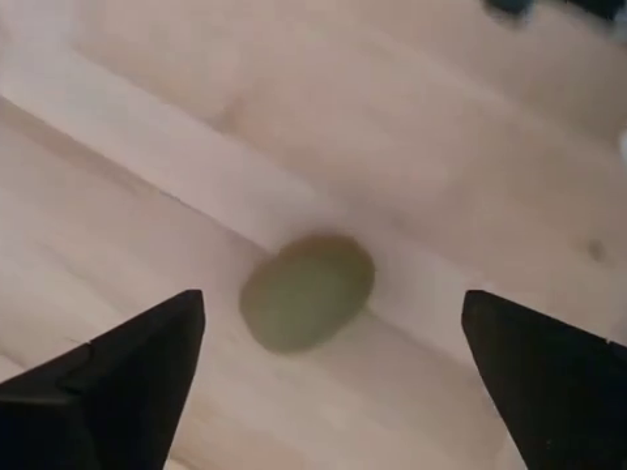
(1) What's the distance from my viewpoint to pixel (342, 98)?
Solution: The camera sees pixel (342, 98) at a depth of 24 centimetres.
(2) How far does pixel (316, 170) lie from the point of view of this shot?
Solution: From the lens, pixel (316, 170) is about 24 centimetres away.
(3) Could you work out the distance between pixel (419, 289) and pixel (316, 170)?
Solution: Pixel (316, 170) lies at a distance from pixel (419, 289) of about 9 centimetres.
